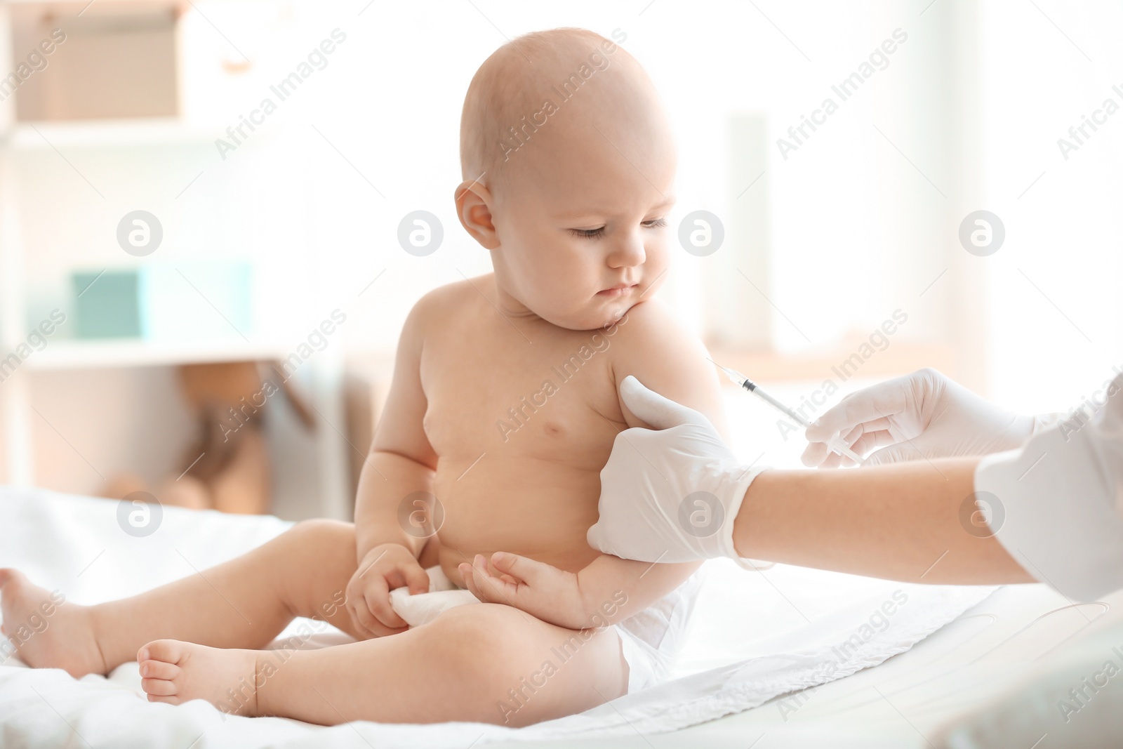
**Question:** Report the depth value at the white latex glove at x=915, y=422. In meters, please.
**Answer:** roughly 0.943 m

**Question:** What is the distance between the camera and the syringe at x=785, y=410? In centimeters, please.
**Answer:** roughly 91.6 cm

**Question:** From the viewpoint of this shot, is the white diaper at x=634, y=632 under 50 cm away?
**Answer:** no

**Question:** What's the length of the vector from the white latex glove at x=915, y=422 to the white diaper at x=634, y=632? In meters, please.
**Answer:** roughly 0.246 m

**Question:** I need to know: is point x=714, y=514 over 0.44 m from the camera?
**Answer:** yes

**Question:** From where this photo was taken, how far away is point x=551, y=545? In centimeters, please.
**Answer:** roughly 88.8 cm

